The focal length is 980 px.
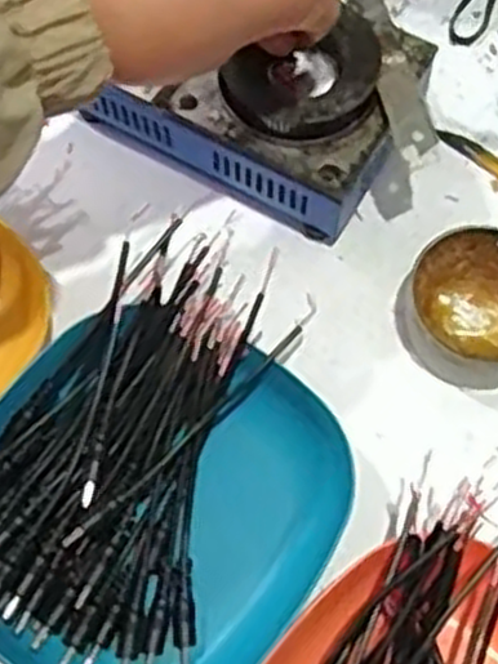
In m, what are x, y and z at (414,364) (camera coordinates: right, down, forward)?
(0.071, 0.014, 0.417)

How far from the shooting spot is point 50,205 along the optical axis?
45.1 cm

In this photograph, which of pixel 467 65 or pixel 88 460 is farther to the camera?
pixel 467 65

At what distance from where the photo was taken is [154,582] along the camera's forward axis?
376 mm

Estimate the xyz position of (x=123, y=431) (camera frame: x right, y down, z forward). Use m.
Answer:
(-0.048, 0.038, 0.383)

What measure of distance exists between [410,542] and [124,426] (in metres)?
0.117

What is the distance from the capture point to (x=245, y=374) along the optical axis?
38.8 centimetres

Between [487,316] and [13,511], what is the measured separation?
21.1 centimetres

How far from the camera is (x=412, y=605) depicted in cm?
35.1

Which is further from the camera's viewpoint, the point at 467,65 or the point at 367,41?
the point at 467,65

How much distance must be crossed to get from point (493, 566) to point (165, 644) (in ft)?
0.404

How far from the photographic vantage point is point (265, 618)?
372mm

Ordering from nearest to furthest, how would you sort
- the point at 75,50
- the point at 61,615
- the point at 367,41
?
the point at 75,50
the point at 61,615
the point at 367,41

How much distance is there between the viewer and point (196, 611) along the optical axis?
0.374 m

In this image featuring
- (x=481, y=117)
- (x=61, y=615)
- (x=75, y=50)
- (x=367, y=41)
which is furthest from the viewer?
(x=481, y=117)

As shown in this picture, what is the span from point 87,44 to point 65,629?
0.677 feet

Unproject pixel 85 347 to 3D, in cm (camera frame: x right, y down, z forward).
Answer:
(-6.4, 0.6, 39.2)

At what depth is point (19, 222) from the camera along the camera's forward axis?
446mm

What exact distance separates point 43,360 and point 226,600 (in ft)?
0.381

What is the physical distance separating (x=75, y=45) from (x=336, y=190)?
0.459 feet

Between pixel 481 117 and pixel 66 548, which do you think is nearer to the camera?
pixel 66 548

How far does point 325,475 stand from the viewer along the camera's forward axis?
0.382m

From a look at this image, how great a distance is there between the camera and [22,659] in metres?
0.364
